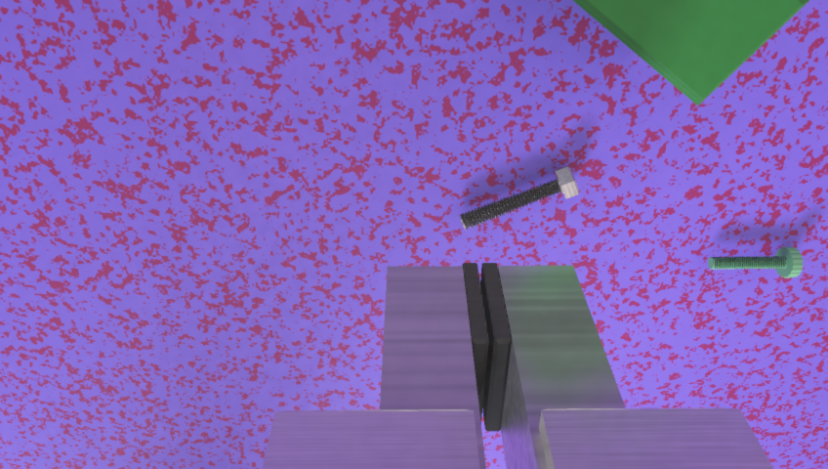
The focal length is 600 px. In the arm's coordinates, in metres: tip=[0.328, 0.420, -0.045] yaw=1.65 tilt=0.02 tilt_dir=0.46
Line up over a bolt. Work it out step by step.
Bolt: at (523, 198)
Spot straight below the gripper: (457, 176)
Gap right in the picture ≈ 0.014 m
Gap up in the picture ≈ -0.003 m
Picture right, in the arm's axes = (cos(yaw), sin(yaw)) = (cos(1.65), sin(1.65)) = (-0.079, 0.997)
Picture up, in the arm's axes = (-sin(yaw), cos(yaw)) = (-0.997, -0.079)
Move = gap right * picture right + gap up * picture up = 0.014 * (-0.079, 0.997) + (-0.003) * (-0.997, -0.079) = (0.002, 0.014) m
Goal = tip + move = (0.328, 0.420) + (0.002, 0.014) = (0.330, 0.434) m
Distance to move = sqrt(0.002^2 + 0.014^2) = 0.014 m
Lined up before the move (within 0.02 m)? 0.014 < 0.02, so yes
